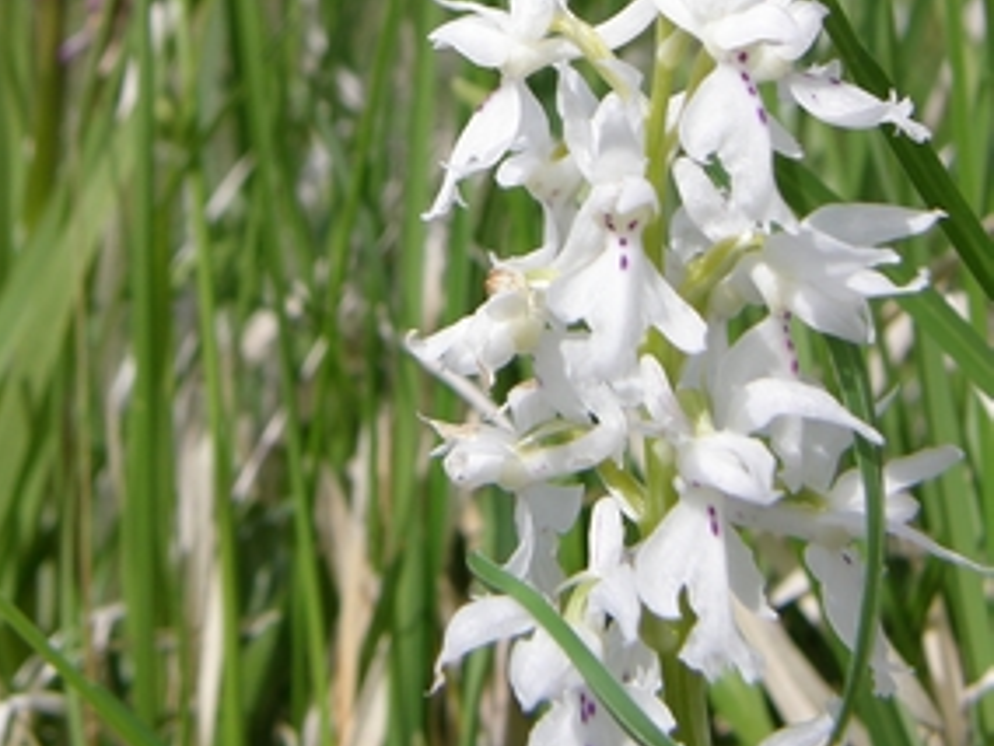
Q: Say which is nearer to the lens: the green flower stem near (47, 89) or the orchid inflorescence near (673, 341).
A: That would be the orchid inflorescence.
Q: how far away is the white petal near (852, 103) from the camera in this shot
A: I'd say 24.1 centimetres.
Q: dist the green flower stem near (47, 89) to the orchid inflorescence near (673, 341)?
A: Around 20.0 centimetres.
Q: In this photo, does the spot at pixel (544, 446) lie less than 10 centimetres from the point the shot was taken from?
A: No.
